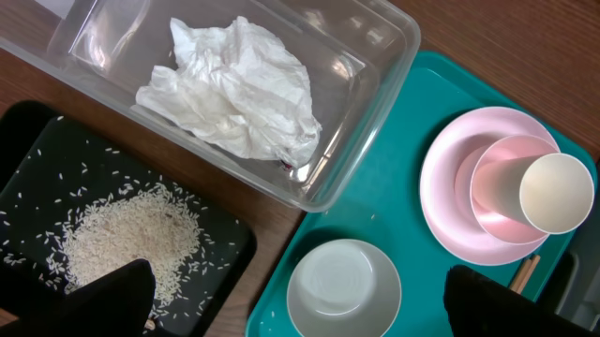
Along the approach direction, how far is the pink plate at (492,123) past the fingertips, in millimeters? 285 millimeters
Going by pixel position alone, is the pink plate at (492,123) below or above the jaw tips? above
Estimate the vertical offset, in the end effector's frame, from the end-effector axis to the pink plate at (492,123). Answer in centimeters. 3.9 centimeters down
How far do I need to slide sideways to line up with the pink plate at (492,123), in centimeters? 23.3 centimeters right
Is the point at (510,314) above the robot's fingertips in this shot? no
